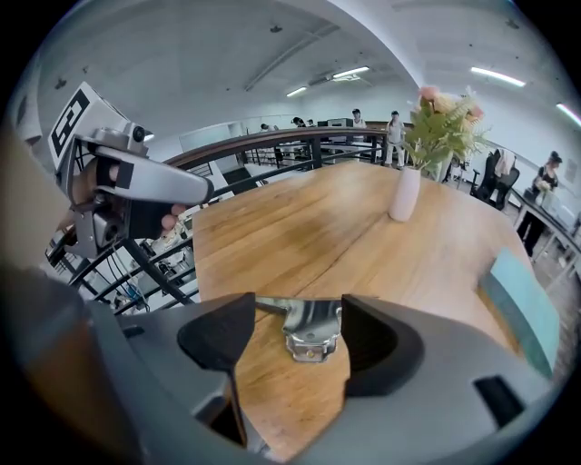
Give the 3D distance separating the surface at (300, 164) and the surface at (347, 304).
937 mm.
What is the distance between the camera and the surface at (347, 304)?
81 mm.
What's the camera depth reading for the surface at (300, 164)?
880 mm.
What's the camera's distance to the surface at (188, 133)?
3569 mm.
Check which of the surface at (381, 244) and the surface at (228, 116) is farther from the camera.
The surface at (228, 116).
